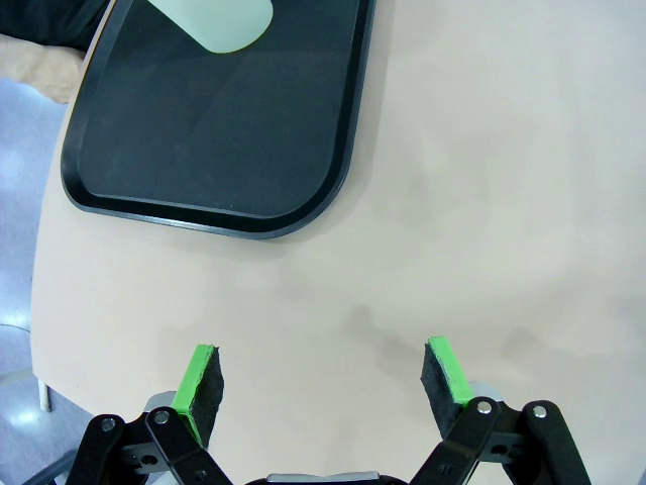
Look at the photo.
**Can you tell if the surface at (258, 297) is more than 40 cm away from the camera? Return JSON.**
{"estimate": false}

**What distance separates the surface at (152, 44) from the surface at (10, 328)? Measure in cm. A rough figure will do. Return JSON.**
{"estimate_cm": 201}

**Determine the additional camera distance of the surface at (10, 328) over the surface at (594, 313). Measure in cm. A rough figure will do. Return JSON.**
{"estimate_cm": 122}

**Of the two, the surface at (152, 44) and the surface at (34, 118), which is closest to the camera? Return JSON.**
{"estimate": "surface at (152, 44)"}

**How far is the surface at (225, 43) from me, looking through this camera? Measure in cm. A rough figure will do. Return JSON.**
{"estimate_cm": 24}

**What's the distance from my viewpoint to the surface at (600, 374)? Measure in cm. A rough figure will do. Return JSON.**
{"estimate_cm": 19}

